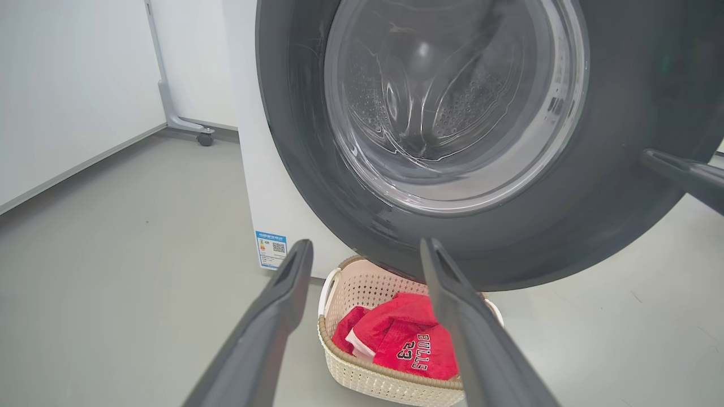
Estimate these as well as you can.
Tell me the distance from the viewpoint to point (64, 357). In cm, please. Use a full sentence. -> Seen from the camera, point (64, 357) lies at a depth of 37.6 centimetres.
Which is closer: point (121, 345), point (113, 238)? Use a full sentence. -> Out of point (121, 345) and point (113, 238), closest to the camera is point (121, 345).
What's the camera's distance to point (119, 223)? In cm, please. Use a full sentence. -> Seen from the camera, point (119, 223) lies at a depth of 58.5 centimetres.
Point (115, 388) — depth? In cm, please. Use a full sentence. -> The distance between the lens and point (115, 388) is 37.1 centimetres.
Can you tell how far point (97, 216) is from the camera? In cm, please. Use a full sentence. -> Point (97, 216) sits 57.8 centimetres from the camera.
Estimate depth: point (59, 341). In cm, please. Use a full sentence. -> In this image, the depth of point (59, 341) is roughly 38.9 centimetres.
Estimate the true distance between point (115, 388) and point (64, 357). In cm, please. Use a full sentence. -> In the real scene, point (115, 388) and point (64, 357) are separated by 9.3 centimetres, point to point.
